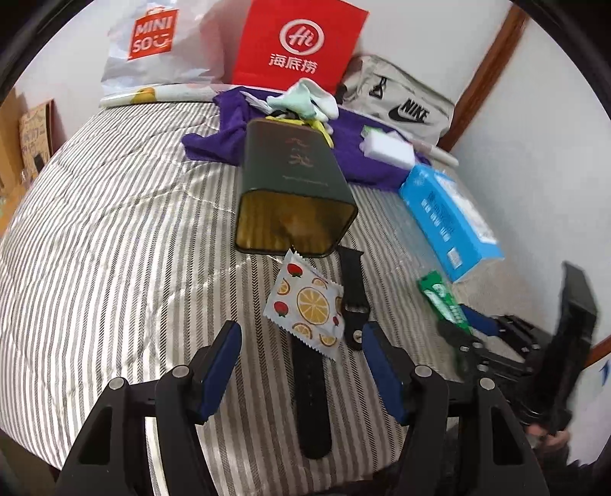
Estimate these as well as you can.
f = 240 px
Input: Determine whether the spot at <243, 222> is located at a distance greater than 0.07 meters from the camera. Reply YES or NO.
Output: YES
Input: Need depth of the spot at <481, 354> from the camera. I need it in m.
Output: Around 0.141 meters
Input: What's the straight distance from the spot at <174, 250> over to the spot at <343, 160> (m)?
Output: Around 0.204 meters
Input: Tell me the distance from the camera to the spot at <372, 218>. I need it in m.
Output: Around 0.255 meters
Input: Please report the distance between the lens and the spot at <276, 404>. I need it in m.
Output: Around 0.124 meters
